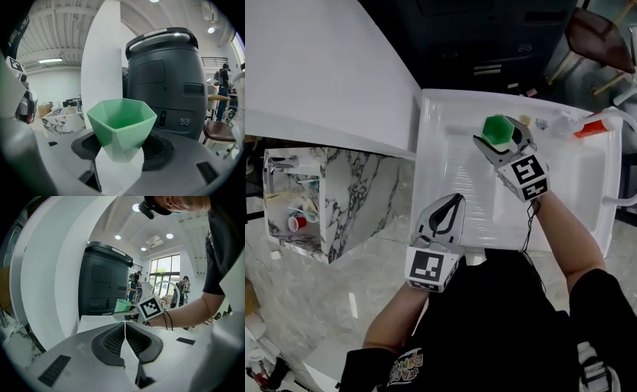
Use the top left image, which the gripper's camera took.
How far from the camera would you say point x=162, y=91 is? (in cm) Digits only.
25.0
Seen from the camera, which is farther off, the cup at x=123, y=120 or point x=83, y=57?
point x=83, y=57
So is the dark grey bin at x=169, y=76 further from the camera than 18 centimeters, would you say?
yes
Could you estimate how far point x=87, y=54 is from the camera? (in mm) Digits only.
221
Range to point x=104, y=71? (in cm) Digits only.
28.6
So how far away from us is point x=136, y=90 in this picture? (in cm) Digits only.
35.0
